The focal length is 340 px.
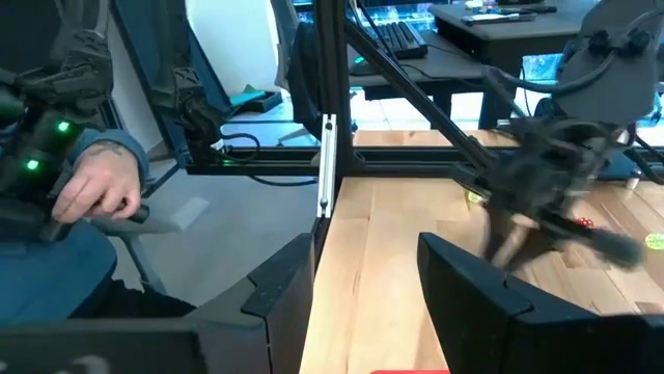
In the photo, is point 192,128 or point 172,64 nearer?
point 172,64

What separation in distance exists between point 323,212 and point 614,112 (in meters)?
0.335

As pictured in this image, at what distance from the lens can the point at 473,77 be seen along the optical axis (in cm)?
80.1

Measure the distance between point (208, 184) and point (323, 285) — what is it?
1.760 metres

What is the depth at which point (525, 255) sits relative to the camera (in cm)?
32.0

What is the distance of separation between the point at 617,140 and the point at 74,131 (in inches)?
18.97

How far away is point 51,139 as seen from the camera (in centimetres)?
30.3

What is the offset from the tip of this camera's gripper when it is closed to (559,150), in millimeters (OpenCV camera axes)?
(169, -48, 163)

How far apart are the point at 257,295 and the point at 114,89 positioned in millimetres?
2668

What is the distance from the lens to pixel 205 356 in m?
0.037

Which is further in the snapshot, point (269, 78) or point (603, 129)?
point (269, 78)

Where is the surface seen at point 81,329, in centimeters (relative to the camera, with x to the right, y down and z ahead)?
(-2.7, 1.5, 3.5)

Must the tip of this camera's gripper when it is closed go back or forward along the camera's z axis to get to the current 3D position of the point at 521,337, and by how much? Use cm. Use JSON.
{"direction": "back", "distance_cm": 5.4}

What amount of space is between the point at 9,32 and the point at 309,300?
1914 millimetres

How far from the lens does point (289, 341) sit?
7.4cm

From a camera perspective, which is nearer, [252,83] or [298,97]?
[298,97]

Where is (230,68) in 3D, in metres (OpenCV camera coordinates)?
(-1.005, -1.097, 3.104)

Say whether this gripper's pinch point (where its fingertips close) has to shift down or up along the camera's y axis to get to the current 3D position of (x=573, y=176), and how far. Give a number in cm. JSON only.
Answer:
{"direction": "up", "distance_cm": 2.7}

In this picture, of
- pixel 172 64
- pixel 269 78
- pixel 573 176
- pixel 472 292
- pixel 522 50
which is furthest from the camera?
pixel 269 78

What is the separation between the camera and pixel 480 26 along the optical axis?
0.856m

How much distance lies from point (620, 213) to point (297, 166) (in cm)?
46.0

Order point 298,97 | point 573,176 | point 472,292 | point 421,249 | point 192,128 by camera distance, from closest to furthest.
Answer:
point 472,292 < point 421,249 < point 573,176 < point 192,128 < point 298,97

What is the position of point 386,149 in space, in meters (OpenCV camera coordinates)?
(0.082, -0.065, 0.588)

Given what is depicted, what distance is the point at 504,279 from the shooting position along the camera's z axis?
0.072 metres

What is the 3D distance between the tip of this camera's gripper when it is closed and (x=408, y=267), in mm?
292

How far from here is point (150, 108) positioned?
95.69 inches

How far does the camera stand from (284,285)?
0.070 m
